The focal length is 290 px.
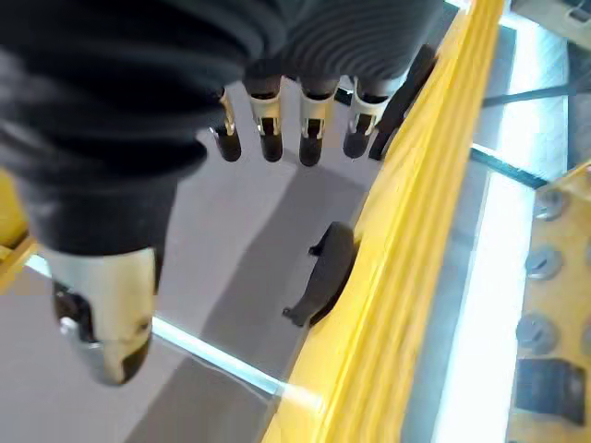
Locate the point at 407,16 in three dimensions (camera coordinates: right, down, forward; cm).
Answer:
(3.7, -6.3, 8.4)

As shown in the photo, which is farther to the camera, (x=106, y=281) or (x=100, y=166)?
(x=106, y=281)

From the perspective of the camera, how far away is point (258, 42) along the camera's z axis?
5.9cm

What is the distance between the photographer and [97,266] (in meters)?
0.071

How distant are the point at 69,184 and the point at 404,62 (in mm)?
103

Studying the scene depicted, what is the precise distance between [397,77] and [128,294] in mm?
114

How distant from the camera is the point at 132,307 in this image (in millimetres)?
85

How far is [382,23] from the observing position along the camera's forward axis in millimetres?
77

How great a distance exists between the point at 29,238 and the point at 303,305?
0.709 metres

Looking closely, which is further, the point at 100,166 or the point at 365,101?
the point at 365,101

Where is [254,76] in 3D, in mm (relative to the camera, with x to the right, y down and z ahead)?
(-8, -51, 93)

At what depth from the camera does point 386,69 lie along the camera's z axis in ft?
0.319

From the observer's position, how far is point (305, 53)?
7.7cm

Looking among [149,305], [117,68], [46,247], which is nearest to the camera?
[117,68]

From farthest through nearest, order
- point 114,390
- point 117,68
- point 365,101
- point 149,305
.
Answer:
point 114,390, point 365,101, point 149,305, point 117,68

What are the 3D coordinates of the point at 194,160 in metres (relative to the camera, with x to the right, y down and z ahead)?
(-0.020, -0.018, 0.067)

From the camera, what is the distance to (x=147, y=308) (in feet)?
0.301

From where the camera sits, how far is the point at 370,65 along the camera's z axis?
0.302 ft

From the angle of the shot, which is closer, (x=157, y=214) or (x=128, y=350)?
(x=157, y=214)

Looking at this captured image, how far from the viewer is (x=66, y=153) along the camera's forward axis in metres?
0.052

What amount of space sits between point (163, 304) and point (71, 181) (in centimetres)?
110.1
